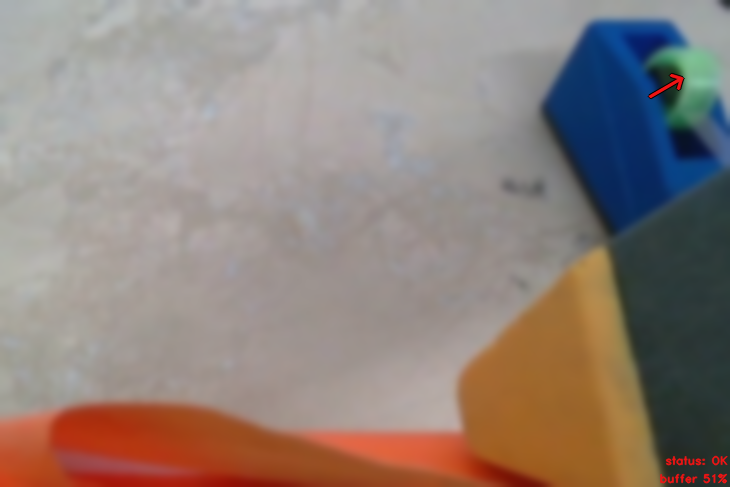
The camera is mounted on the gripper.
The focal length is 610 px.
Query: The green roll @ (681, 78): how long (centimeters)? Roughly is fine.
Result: 4 cm
